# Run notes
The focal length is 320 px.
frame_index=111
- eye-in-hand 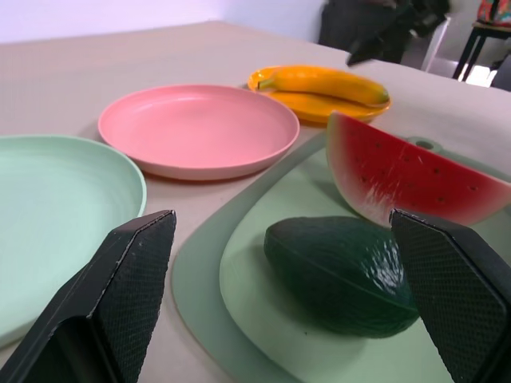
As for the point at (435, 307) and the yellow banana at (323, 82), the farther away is the yellow banana at (323, 82).
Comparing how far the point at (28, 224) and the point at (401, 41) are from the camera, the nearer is the point at (28, 224).
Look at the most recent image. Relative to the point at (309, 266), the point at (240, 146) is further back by 17.2 centimeters.
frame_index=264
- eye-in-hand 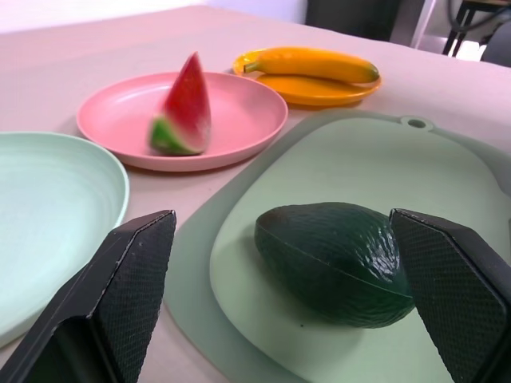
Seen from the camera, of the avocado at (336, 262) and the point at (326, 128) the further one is the point at (326, 128).
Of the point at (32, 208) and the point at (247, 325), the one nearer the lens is the point at (247, 325).
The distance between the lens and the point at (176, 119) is 24.0 centimeters.
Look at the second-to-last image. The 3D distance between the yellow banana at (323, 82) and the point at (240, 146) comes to 21.0 centimeters.
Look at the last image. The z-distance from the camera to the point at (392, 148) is 29.5 centimeters.
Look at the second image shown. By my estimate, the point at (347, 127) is 32.4 centimeters from the camera.
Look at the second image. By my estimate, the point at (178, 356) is 13.9 centimeters from the camera.
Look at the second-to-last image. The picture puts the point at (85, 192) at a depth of 22.9 centimeters.
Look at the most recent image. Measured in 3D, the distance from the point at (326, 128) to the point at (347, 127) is 2.3 centimeters.
